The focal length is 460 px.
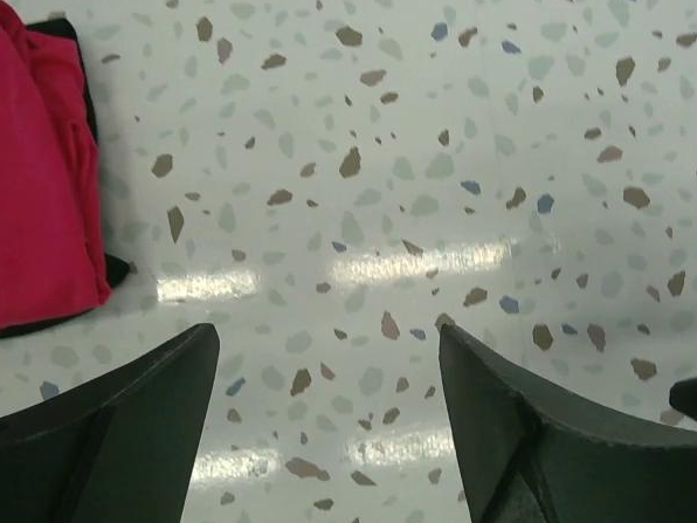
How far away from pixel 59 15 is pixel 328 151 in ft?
0.775

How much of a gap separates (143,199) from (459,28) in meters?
0.276

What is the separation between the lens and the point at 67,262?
0.276 metres

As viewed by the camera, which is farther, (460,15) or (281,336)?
(460,15)

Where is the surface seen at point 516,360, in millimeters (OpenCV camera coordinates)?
(121, 71, 326)

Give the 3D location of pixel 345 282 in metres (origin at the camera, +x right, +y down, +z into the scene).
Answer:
(-0.002, 0.015, 0.331)

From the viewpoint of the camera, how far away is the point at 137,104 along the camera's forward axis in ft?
1.128

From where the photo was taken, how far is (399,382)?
323mm

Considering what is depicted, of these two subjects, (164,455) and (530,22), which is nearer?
(164,455)

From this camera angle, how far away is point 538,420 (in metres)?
0.076

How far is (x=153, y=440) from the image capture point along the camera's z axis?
0.100 metres

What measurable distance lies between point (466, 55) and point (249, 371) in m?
0.289

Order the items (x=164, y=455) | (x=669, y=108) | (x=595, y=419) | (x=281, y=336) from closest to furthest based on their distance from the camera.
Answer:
(x=595, y=419) < (x=164, y=455) < (x=281, y=336) < (x=669, y=108)

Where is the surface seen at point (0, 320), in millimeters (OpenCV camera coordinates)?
(-213, 36, 277)

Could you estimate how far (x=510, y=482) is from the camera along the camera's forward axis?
86 millimetres

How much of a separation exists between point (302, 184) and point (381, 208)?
0.202ft

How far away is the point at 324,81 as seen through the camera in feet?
1.142

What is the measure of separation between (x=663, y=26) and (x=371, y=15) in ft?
0.767

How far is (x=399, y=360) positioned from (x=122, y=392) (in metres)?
0.252

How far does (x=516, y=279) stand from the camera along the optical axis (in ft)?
1.093

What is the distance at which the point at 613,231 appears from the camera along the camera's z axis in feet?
1.110

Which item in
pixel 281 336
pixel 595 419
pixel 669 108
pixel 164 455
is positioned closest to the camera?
pixel 595 419
